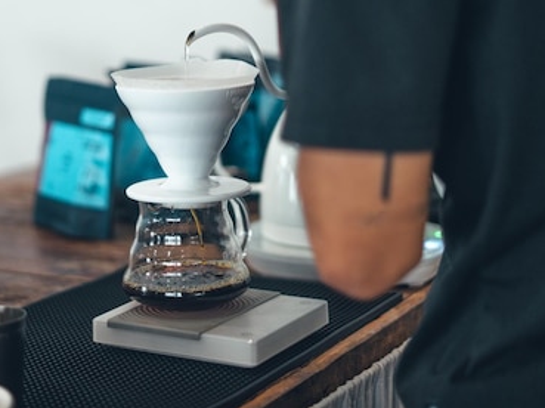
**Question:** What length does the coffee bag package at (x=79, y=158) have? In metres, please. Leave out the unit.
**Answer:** 0.16

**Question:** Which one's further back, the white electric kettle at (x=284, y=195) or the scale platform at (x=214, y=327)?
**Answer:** white electric kettle

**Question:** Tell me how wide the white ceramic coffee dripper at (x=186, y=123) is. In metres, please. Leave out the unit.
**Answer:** 0.11

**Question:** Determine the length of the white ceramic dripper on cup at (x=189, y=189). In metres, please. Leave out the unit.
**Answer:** 0.20

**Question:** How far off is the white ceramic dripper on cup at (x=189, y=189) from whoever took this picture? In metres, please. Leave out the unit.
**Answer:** 1.39

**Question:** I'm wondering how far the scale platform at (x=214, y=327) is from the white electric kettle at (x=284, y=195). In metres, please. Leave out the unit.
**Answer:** 0.30

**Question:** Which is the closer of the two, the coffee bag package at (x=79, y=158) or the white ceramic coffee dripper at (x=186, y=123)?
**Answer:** white ceramic coffee dripper

